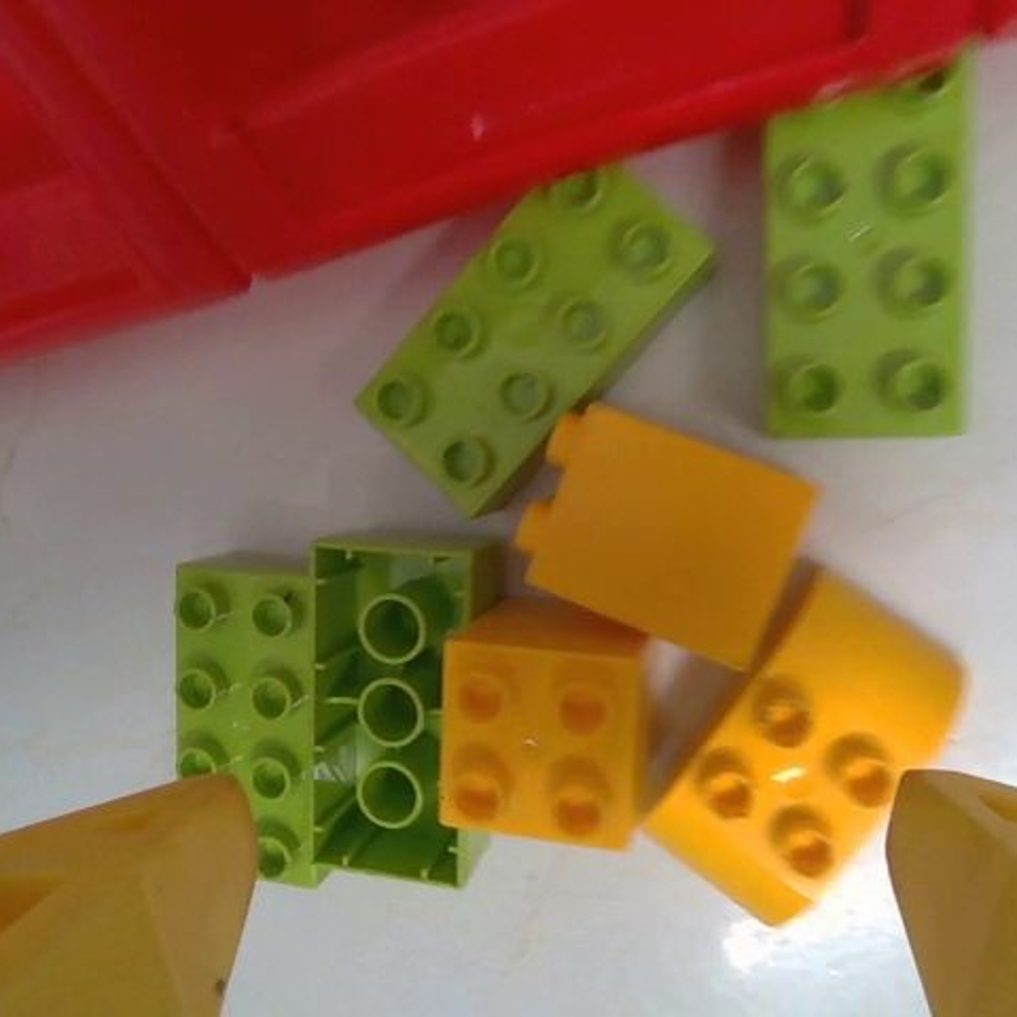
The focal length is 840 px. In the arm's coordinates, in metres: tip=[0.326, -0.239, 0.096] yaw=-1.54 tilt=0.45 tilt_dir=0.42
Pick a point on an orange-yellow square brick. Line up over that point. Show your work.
Orange-yellow square brick: pixel (545, 723)
Where the gripper would land: (612, 723)
Error right in the picture ≈ -0.010 m
Error up in the picture ≈ 0.000 m
Picture right, in the arm's axes = (cos(yaw), sin(yaw)) = (cos(-1.54), sin(-1.54)) = (0.031, -1.000)
Picture up, in the arm's axes = (-sin(yaw), cos(yaw)) = (1.000, 0.031)
Move = error right × picture right + error up × picture up = -0.010 × (0.031, -1.000) + 0.000 × (1.000, 0.031) = (0.000, 0.010) m
Target = tip + move = (0.326, -0.239) + (0.000, 0.010) = (0.326, -0.229) m
Distance to move = √(0.000² + 0.010²) = 0.010 m
Lined up to begin with (within 0.02 m)? 0.010 < 0.02, so yes
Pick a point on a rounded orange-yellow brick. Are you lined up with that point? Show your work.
Rounded orange-yellow brick: pixel (810, 740)
Where the gripper would land: (612, 723)
Error right in the picture ≈ 0.032 m
Error up in the picture ≈ -0.007 m
Picture right, in the arm's axes = (cos(yaw), sin(yaw)) = (cos(-1.54), sin(-1.54)) = (0.031, -1.000)
Picture up, in the arm's axes = (-sin(yaw), cos(yaw)) = (1.000, 0.031)
Move = error right × picture right + error up × picture up = 0.032 × (0.031, -1.000) + (-0.007) × (1.000, 0.031) = (-0.006, -0.032) m
Target = tip + move = (0.326, -0.239) + (-0.006, -0.032) = (0.320, -0.271) m
Distance to move = √((-0.006)² + (-0.032)²) = 0.033 m
Lined up (within 0.02 m)? 0.033 ≥ 0.02, so no
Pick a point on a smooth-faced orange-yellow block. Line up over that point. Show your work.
Smooth-faced orange-yellow block: pixel (672, 532)
Where the gripper would land: (612, 723)
Error right in the picture ≈ 0.010 m
Error up in the picture ≈ 0.030 m
Picture right, in the arm's axes = (cos(yaw), sin(yaw)) = (cos(-1.54), sin(-1.54)) = (0.031, -1.000)
Picture up, in the arm's axes = (-sin(yaw), cos(yaw)) = (1.000, 0.031)
Move = error right × picture right + error up × picture up = 0.010 × (0.031, -1.000) + 0.030 × (1.000, 0.031) = (0.030, -0.009) m
Target = tip + move = (0.326, -0.239) + (0.030, -0.009) = (0.356, -0.248) m
Distance to move = √(0.030² + (-0.009)²) = 0.031 m
Lined up to begin with (within 0.02 m)? 0.031 ≥ 0.02, so no
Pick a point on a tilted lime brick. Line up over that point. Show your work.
Tilted lime brick: pixel (534, 340)
Where the gripper would land: (612, 723)
Error right in the picture ≈ -0.014 m
Error up in the picture ≈ 0.062 m
Picture right, in the arm's axes = (cos(yaw), sin(yaw)) = (cos(-1.54), sin(-1.54)) = (0.031, -1.000)
Picture up, in the arm's axes = (-sin(yaw), cos(yaw)) = (1.000, 0.031)
Move = error right × picture right + error up × picture up = -0.014 × (0.031, -1.000) + 0.062 × (1.000, 0.031) = (0.062, 0.016) m
Target = tip + move = (0.326, -0.239) + (0.062, 0.016) = (0.388, -0.223) m
Distance to move = √(0.062² + 0.016²) = 0.064 m
Lined up to begin with (within 0.02 m)? 0.064 ≥ 0.02, so no
